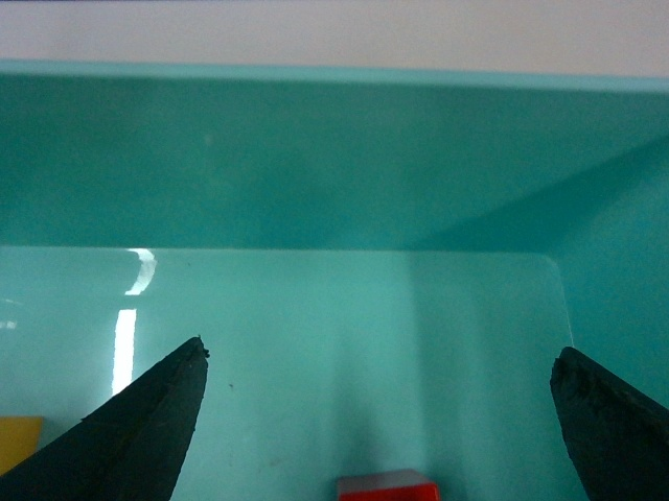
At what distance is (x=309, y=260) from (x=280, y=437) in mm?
75

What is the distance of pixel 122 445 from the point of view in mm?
67

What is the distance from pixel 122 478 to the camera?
6.8cm

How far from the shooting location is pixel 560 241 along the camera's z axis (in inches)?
7.03

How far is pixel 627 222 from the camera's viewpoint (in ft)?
0.474

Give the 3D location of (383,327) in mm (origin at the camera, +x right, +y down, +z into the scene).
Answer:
(18, 28, 179)

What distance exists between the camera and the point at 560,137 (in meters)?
0.120

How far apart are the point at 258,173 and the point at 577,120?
9.4 cm

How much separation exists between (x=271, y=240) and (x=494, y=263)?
0.101 m

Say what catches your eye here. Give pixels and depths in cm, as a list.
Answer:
- blue box (315,168): 13.3 cm
- red block (387,486): 13.3 cm

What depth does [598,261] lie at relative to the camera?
0.163 metres

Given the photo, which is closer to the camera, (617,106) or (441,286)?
(617,106)

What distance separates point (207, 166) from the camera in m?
0.131

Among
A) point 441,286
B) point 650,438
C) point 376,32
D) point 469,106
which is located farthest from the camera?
point 376,32

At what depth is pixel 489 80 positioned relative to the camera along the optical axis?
0.102 m

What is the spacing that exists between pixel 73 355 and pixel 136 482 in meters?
0.123

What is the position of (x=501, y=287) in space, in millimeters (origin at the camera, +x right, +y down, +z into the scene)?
(72, 11, 186)

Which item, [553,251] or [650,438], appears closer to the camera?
[650,438]
